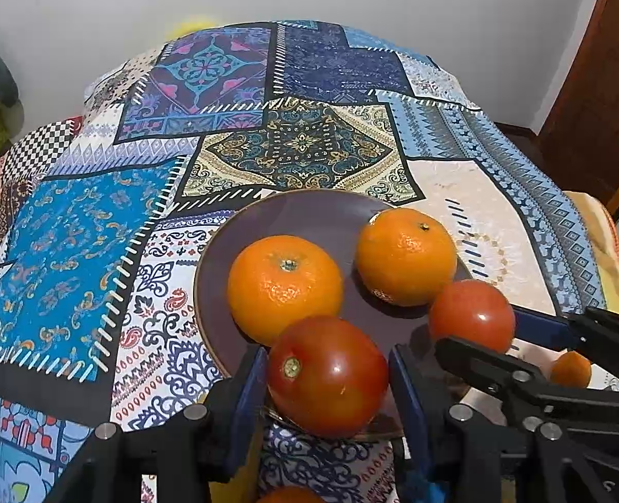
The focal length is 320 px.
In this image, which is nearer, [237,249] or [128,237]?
[237,249]

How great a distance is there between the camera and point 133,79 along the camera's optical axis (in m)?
0.409

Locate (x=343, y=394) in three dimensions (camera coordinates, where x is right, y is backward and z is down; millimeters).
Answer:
(11, -95, 47)

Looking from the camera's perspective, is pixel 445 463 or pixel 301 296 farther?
pixel 301 296

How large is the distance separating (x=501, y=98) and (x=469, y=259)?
191.2 cm

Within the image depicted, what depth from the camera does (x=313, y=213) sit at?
0.248m

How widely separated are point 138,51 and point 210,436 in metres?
1.401

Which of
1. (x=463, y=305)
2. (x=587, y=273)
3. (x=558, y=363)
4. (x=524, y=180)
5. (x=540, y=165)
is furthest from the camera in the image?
(x=540, y=165)

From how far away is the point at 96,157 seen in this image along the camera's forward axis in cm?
32.8

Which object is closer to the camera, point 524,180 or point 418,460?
point 418,460

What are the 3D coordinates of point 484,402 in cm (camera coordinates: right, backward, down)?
(11.2, -16.4, 9.7)

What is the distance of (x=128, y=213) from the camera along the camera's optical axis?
0.878 ft

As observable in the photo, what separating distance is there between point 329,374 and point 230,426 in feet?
0.126

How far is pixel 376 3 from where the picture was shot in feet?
3.355

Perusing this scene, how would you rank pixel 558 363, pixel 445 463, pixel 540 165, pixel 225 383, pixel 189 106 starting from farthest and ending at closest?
pixel 540 165 > pixel 189 106 > pixel 558 363 > pixel 225 383 > pixel 445 463

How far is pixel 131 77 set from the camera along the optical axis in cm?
41.6

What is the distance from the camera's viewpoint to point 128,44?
902mm

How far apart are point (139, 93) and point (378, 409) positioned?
1.531 ft

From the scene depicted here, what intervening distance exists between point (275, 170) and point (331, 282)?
0.569ft

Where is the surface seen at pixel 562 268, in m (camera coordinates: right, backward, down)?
(0.231, -0.221, 0.012)

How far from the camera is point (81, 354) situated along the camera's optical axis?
158 mm

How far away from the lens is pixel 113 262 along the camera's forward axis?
0.679ft

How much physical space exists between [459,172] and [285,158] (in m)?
0.193
